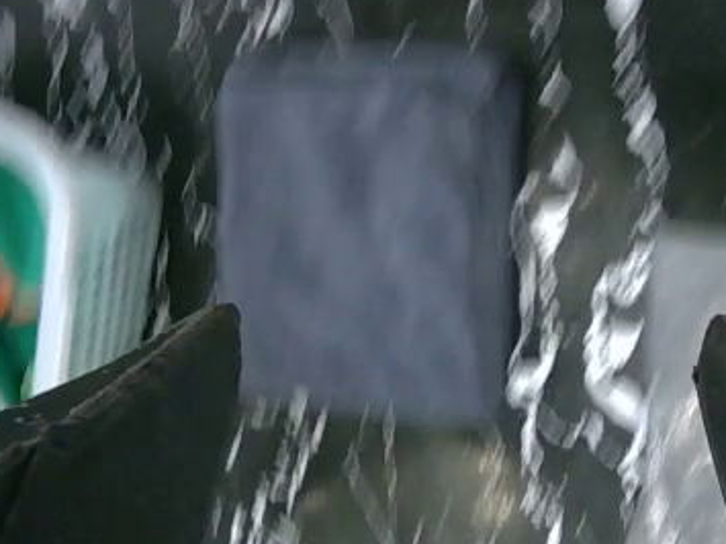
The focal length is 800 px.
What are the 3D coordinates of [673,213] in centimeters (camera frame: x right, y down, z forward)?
(13.4, -2.5, 33.0)

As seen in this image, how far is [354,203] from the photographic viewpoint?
1.244 feet

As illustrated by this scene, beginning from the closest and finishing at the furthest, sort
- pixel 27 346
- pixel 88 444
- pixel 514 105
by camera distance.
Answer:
pixel 88 444 → pixel 514 105 → pixel 27 346

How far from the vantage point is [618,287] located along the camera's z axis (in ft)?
1.14

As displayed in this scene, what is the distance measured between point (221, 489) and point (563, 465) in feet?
0.68

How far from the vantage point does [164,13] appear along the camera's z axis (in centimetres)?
43.9

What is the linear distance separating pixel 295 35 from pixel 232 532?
0.936 feet

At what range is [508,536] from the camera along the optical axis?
400mm

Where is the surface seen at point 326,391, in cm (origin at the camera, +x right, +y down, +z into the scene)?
(-1.7, 5.9, 41.0)

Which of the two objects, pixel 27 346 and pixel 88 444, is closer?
pixel 88 444

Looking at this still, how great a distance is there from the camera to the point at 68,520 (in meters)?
0.10

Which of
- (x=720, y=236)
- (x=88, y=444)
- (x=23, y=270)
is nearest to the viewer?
(x=88, y=444)

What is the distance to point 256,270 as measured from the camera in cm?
41.1

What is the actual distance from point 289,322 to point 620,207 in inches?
6.75

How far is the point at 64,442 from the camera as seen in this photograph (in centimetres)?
9.4

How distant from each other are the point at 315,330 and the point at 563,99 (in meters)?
0.16

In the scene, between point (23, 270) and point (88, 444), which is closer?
point (88, 444)

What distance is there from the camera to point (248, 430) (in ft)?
1.53

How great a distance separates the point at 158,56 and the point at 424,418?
9.49 inches

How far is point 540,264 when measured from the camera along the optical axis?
0.36 meters

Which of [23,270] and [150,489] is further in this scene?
[23,270]

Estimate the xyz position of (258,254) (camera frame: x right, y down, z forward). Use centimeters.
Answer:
(-5.0, -0.9, 40.8)
